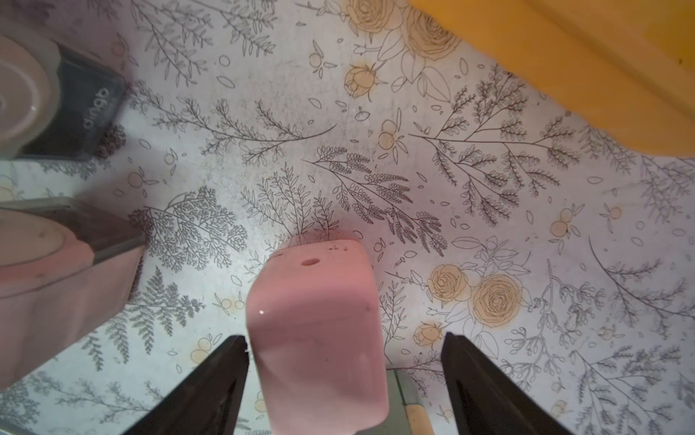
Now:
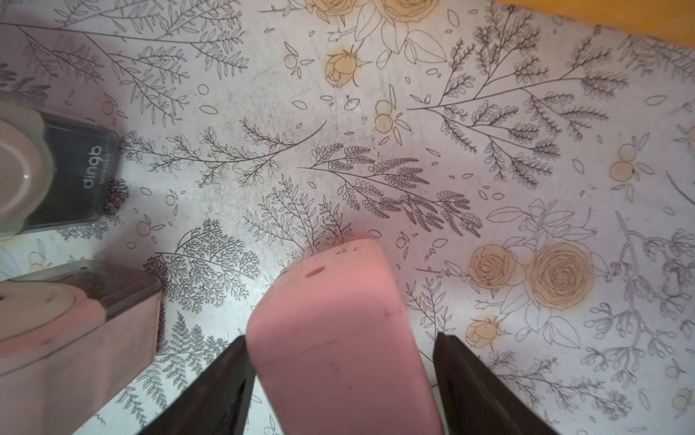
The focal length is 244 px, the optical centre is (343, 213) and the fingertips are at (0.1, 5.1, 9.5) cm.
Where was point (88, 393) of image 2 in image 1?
[63, 329]
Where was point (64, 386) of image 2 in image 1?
[45, 319]
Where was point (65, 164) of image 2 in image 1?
[68, 100]
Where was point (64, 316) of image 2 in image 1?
[57, 253]
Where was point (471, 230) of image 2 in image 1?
[437, 249]
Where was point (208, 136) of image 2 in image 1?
[220, 107]
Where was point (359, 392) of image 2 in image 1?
[330, 367]
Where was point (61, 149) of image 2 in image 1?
[69, 85]
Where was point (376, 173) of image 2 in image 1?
[370, 182]
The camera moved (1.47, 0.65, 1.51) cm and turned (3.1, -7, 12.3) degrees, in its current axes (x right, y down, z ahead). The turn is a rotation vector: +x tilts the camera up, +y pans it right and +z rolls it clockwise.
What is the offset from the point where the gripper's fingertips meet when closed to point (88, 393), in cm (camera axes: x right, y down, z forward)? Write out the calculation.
Same point in image 1: (63, 329)
Lens distortion: small
With the camera's turn undone = (63, 329) rotated by (-3.1, 7, -12.3) degrees = (145, 381)
Shift in x = 145 − 88 = 57 px
Pixels from centre = 145 − 343 = -198 px
Depth = (focal length × move right − pixels from centre × move ahead) / shift = (244 × 1.47 − (-198) × 1.51) / 57 = (358.68 − (-298.98)) / 57 = 657.66 / 57 = 11.5 cm
Right of the camera ≈ -12.0 cm
Down from the camera ≈ 7.9 cm
Offset = (right, down, depth) − fingertips = (-12.0, 7.9, 11.5) − (0.1, 5.1, 9.5) = (-12.1, 2.8, 2.0) cm
Between the fingers? no
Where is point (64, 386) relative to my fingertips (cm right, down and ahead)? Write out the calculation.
Same point in image 1: (45, 319)
Lens distortion: small
With the camera's turn undone = (45, 319) rotated by (-3.1, 7, -12.3) degrees = (129, 374)
Shift in x = 129 − 64 = 65 px
Pixels from centre = 129 − 343 = -214 px
Depth = (focal length × move right − pixels from centre × move ahead) / shift = (244 × 1.47 − (-214) × 1.51) / 65 = (358.68 − (-323.14)) / 65 = 681.82 / 65 = 10.5 cm
Right of the camera ≈ -12.0 cm
Down from the camera ≈ 6.9 cm
Offset = (right, down, depth) − fingertips = (-12.0, 6.9, 10.5) − (0.1, 5.1, 9.5) = (-12.1, 1.8, 1.0) cm
Between the fingers? no
